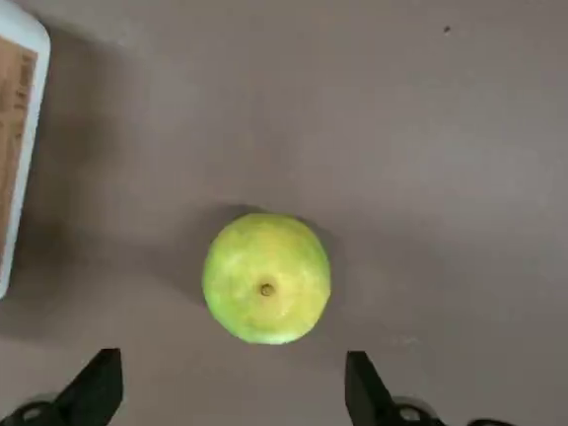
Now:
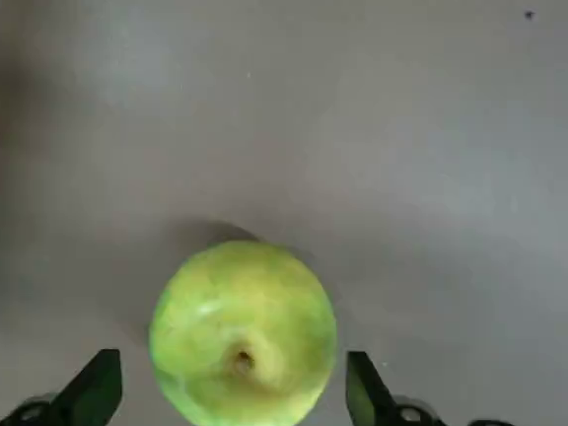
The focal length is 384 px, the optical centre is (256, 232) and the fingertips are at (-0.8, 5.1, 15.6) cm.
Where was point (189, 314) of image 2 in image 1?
[227, 259]
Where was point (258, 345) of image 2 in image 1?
[276, 278]
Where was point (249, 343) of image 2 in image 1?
[270, 277]
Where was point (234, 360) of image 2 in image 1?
[261, 288]
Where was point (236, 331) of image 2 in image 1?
[260, 270]
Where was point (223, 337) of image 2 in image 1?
[252, 273]
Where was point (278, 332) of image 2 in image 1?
[288, 268]
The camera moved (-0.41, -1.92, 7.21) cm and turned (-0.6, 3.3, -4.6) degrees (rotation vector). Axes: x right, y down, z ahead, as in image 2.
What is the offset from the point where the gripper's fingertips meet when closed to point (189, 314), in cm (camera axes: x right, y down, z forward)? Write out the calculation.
In image 1: (227, 259)
Lens distortion: small
Without the rotation = (227, 259) rotated by (0.6, -3.3, 4.6) degrees = (203, 252)
Parallax in y = 252 - 314 = -62 px
Pixels from centre = 252 - 232 = 20 px
Depth = (focal length · move down - pixels from centre · move ahead) / parallax = (384 · (-1.92) - 20 · 7.21) / (-62) = (-737.28 - 144.2) / (-62) = -881.48 / (-62) = 14.2 cm
Right of the camera = (x - centre x) · depth / focal length = (189 - 256) · 14.2 / 384 = -2.5 cm
Down from the camera = (y - centre y) · depth / focal length = (314 - 232) · 14.2 / 384 = 3.0 cm
Offset = (right, down, depth) - fingertips = (-2.5, 3.0, 14.2) - (-0.8, 5.1, 15.6) = (-1.7, -2.1, -1.4) cm
Between the fingers? no
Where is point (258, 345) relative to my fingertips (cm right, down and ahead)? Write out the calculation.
In image 1: (276, 278)
Lens distortion: small
Without the rotation = (276, 278) rotated by (0.6, -3.3, 4.6) degrees = (250, 274)
Parallax in y = 274 - 345 = -71 px
Pixels from centre = 274 - 232 = 42 px
Depth = (focal length · move down - pixels from centre · move ahead) / parallax = (384 · (-1.92) - 42 · 7.21) / (-71) = (-737.28 - 302.82) / (-71) = -1040.1 / (-71) = 14.6 cm
Right of the camera = (x - centre x) · depth / focal length = (258 - 256) · 14.6 / 384 = 0.1 cm
Down from the camera = (y - centre y) · depth / focal length = (345 - 232) · 14.6 / 384 = 4.3 cm
Offset = (right, down, depth) - fingertips = (0.1, 4.3, 14.6) - (-0.8, 5.1, 15.6) = (0.9, -0.8, -1.0) cm
Between the fingers? yes
